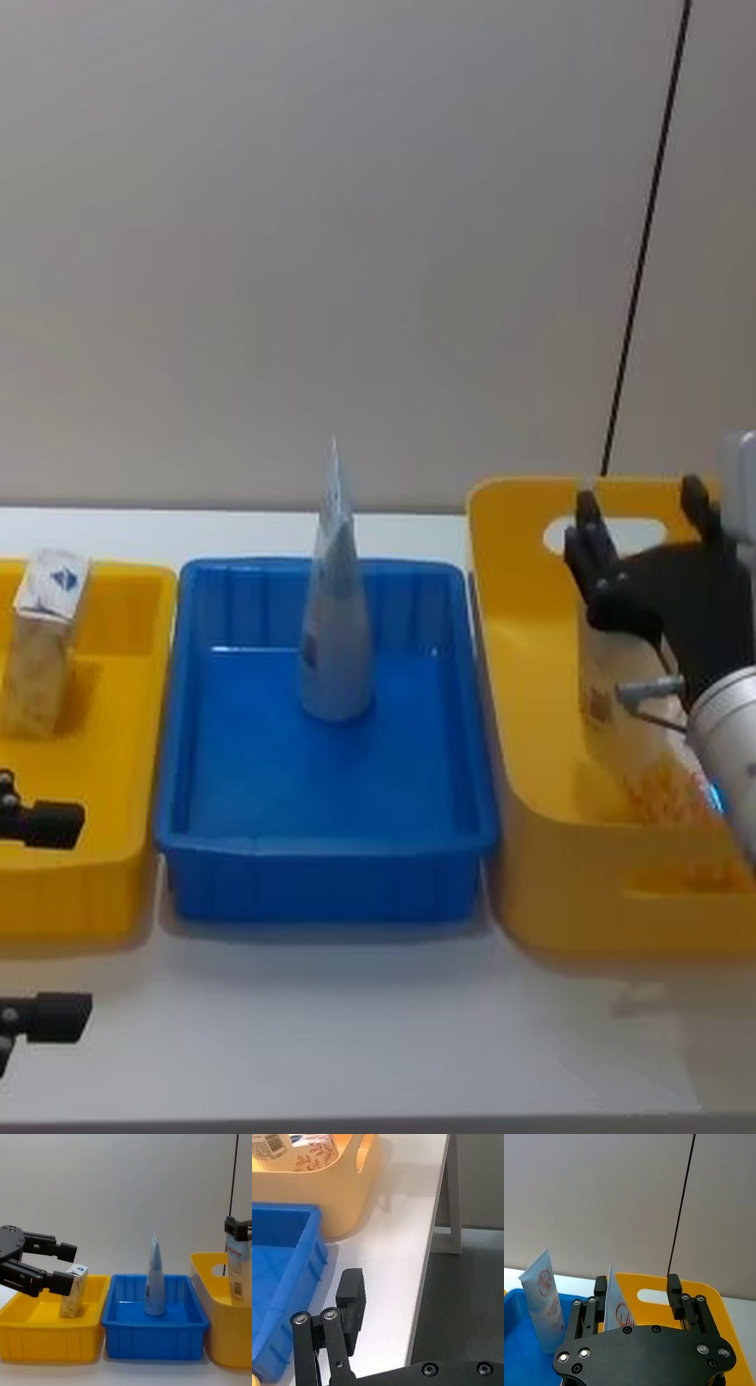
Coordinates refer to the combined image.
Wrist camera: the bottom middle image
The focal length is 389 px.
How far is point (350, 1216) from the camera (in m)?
0.451
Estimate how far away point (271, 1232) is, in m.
0.440
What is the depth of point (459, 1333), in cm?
111.9
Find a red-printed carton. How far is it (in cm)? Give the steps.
Location: (314, 1148)
Edge pixels: (296, 1152), (336, 1146)
Apparent size = sqrt((336 - 296)**2 + (1152 - 1146)**2) = 40 px
True size ~ 4.9 cm
Distance from the camera = focal length * true size / apparent size = 389 * 4.9 / 40 = 47.7 cm
